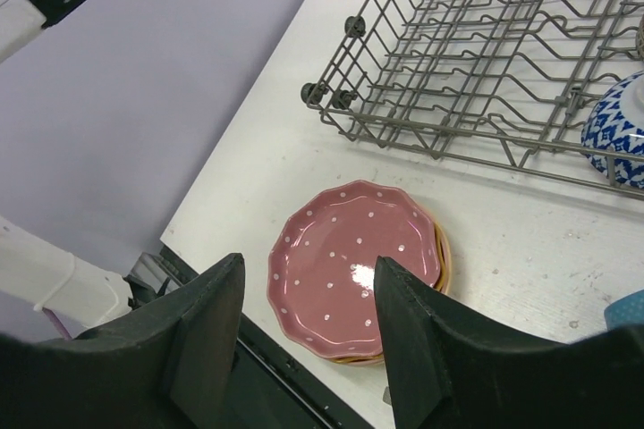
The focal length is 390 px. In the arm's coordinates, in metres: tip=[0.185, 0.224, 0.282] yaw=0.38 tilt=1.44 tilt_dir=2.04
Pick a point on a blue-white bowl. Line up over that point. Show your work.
Blue-white bowl: pixel (643, 116)
Spot straight below the gripper: (498, 365)
Error right in the image ≈ 0.164 m
Error up in the image ≈ 0.159 m
Image right, in the arm's axes = (cos(yaw), sin(yaw)) = (cos(0.38), sin(0.38)) = (0.929, 0.371)
Image up, in the arm's axes = (-sin(yaw), cos(yaw)) = (-0.371, 0.929)
Move = error right * image right + error up * image up = 0.164 * (0.929, 0.371) + 0.159 * (-0.371, 0.929) = (0.093, 0.209) m
Target = tip + move = (0.185, 0.224) + (0.093, 0.209) = (0.278, 0.433) m
Distance to move = sqrt(0.093^2 + 0.209^2) = 0.229 m
Lined up before moving (within 0.02 m)? 0.229 >= 0.02, so no
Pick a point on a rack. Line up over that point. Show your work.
Rack: pixel (470, 80)
Spot straight below the gripper: (498, 365)
Error right in the image ≈ 0.047 m, ignoring height (the point only appears left of the landing spot because of the viewpoint)
Error up in the image ≈ 0.339 m
Image right, in the arm's axes = (cos(yaw), sin(yaw)) = (cos(0.38), sin(0.38)) = (0.929, 0.371)
Image up, in the arm's axes = (-sin(yaw), cos(yaw)) = (-0.371, 0.929)
Move = error right * image right + error up * image up = 0.047 * (0.929, 0.371) + 0.339 * (-0.371, 0.929) = (-0.082, 0.332) m
Target = tip + move = (0.185, 0.224) + (-0.082, 0.332) = (0.103, 0.556) m
Distance to move = sqrt((-0.082)^2 + 0.332^2) = 0.342 m
Lined up before moving (within 0.02 m)? 0.342 >= 0.02, so no
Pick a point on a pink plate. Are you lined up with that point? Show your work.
Pink plate: pixel (361, 222)
Spot straight below the gripper: (498, 365)
Error right in the image ≈ -0.099 m
Error up in the image ≈ 0.158 m
Image right, in the arm's axes = (cos(yaw), sin(yaw)) = (cos(0.38), sin(0.38)) = (0.929, 0.371)
Image up, in the arm's axes = (-sin(yaw), cos(yaw)) = (-0.371, 0.929)
Move = error right * image right + error up * image up = -0.099 * (0.929, 0.371) + 0.158 * (-0.371, 0.929) = (-0.151, 0.110) m
Target = tip + move = (0.185, 0.224) + (-0.151, 0.110) = (0.034, 0.334) m
Distance to move = sqrt((-0.151)^2 + 0.110^2) = 0.187 m
Lined up (within 0.02 m)? 0.187 >= 0.02, so no
